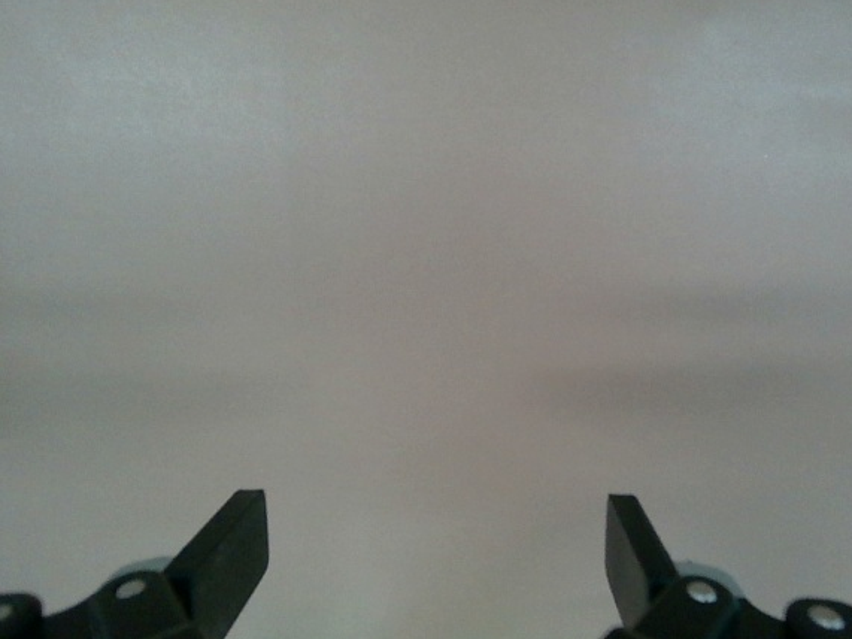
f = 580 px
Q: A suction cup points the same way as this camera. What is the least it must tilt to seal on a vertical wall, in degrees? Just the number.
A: 76
